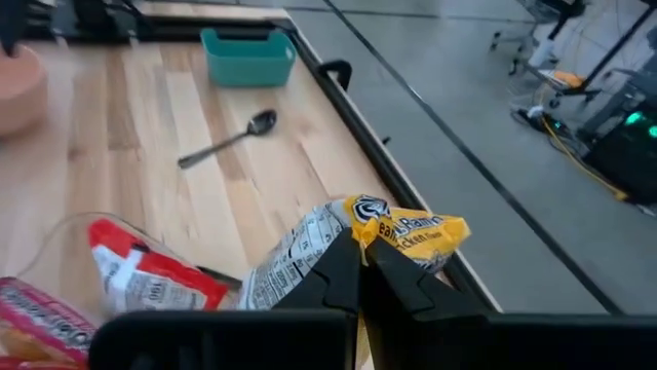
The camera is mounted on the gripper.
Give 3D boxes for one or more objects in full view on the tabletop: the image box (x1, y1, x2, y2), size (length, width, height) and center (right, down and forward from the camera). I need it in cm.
black spoon: [178, 110, 277, 170], [16.3, 3.1, 2.2], [-14.3, -7.1, 48.8] cm

